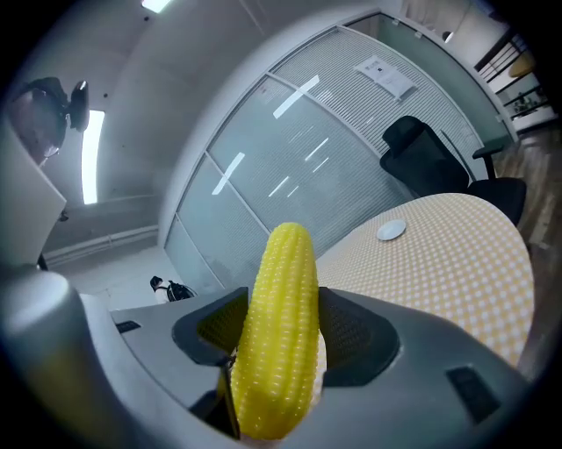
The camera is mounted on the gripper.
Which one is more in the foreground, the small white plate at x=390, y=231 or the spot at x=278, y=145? The small white plate at x=390, y=231
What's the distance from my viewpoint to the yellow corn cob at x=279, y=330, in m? 0.064 meters
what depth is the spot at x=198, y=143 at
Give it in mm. 1357 millimeters
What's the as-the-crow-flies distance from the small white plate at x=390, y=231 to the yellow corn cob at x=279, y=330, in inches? 24.1 inches
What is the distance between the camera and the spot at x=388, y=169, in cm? 69.2 centimeters
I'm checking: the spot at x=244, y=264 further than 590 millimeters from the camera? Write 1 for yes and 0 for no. 1
